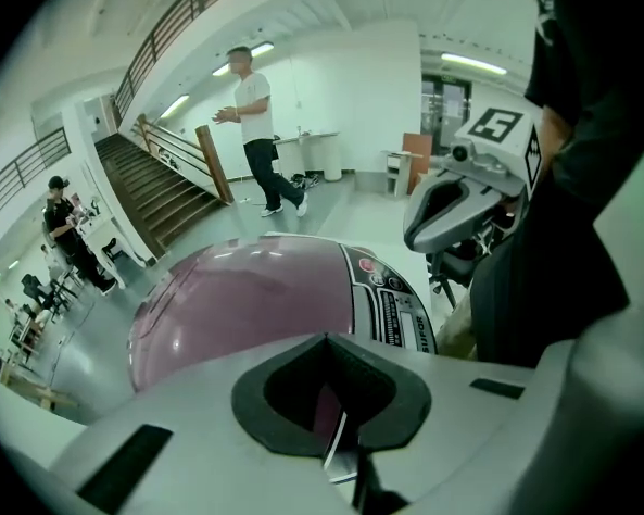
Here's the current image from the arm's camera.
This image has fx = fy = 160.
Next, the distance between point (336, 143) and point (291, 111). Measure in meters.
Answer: approx. 1.10 meters
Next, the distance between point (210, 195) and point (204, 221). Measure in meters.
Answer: approx. 0.62 meters
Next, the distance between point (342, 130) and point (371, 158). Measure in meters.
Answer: approx. 0.67 meters
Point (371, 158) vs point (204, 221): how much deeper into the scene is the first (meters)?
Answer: approx. 0.37 meters
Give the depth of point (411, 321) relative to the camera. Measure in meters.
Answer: approx. 0.12 meters
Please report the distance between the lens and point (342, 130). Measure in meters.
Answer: approx. 2.28 meters
